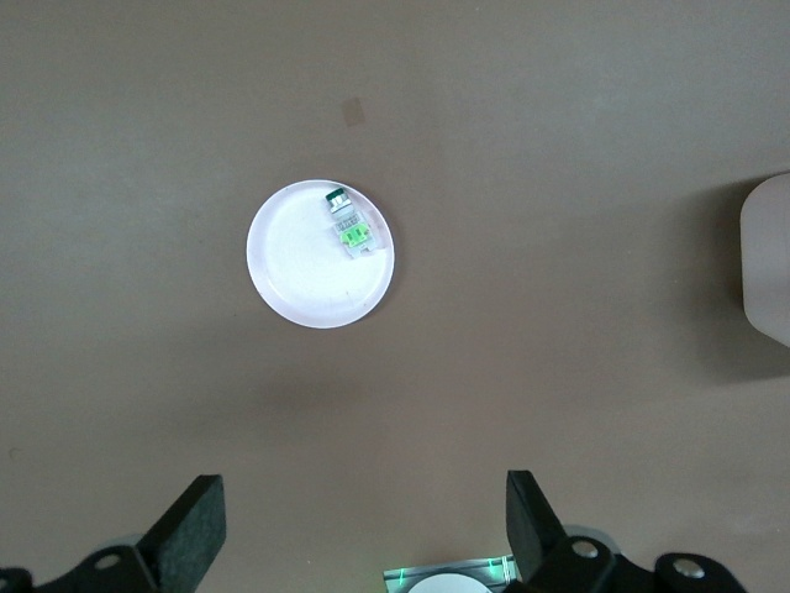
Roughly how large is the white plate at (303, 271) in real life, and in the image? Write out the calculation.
True span ≈ 18.5 cm
Edges: (320, 180), (320, 328)
Span in the image = 328 − 180 = 148 px
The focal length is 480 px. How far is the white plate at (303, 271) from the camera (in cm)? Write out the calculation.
Distance from the camera = focal length × true span ÷ span in the image = 480 × 18.5 ÷ 148 = 60.0 cm
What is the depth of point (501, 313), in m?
0.62
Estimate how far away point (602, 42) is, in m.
0.54
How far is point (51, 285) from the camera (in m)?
0.64
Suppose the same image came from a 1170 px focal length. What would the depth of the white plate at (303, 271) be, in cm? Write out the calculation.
Distance from the camera = focal length × true span ÷ span in the image = 1170 × 18.5 ÷ 148 = 146.2 cm
